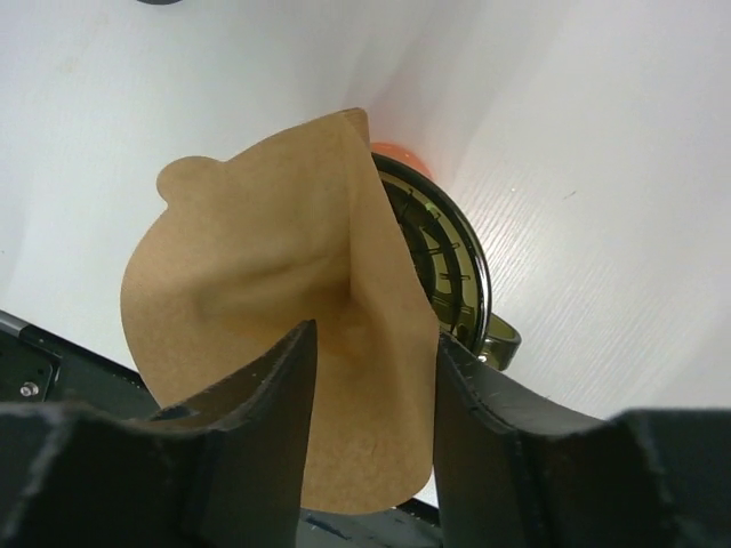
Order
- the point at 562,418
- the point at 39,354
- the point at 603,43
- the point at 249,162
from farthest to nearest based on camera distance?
the point at 39,354 > the point at 603,43 > the point at 249,162 > the point at 562,418

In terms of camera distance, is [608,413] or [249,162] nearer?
[249,162]

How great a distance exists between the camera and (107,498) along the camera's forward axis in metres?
0.037

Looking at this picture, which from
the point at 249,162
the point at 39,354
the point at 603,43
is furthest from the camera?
the point at 39,354

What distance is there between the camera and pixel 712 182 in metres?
0.324

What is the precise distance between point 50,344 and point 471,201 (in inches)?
15.49

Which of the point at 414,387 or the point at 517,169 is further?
the point at 517,169

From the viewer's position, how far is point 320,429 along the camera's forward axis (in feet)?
0.470

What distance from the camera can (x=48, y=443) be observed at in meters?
0.032

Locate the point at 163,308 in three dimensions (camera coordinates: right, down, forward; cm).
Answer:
(-6.6, 1.0, 14.2)

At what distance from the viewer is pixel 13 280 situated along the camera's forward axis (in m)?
0.390

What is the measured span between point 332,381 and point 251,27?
0.896 ft

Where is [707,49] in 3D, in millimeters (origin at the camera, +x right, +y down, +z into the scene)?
(227, -153, 299)

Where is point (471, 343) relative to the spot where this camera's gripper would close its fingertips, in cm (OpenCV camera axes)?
(3.7, 0.7, 0.8)

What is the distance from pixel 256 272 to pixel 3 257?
0.360 metres

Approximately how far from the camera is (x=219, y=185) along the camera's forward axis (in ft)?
0.441

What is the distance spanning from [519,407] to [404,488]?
7.6 cm

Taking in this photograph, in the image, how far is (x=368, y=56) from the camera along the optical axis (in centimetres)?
31.4

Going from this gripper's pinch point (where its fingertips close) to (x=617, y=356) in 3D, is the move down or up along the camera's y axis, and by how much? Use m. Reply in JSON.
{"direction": "down", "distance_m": 0.050}

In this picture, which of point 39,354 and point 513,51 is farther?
point 39,354

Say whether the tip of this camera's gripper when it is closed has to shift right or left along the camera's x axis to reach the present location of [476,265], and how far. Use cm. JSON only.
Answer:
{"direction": "right", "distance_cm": 3.7}

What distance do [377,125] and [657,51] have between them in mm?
197

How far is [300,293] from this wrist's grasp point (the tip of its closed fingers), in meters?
0.033

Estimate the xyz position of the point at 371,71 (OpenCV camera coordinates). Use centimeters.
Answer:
(0.1, -14.6, 31.7)

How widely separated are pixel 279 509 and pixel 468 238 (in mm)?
98

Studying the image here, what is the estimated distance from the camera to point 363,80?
31.9cm

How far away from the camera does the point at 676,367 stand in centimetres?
37.1
